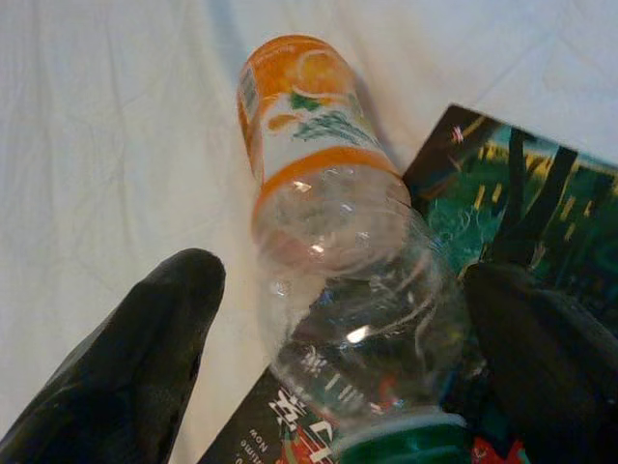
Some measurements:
the white quilted mattress seen at <97, 126> depth (from camera): 306 mm
the dark magazine seen at <512, 213> camera distance: 135 mm
estimated depth of pixel <337, 311>: 106 mm
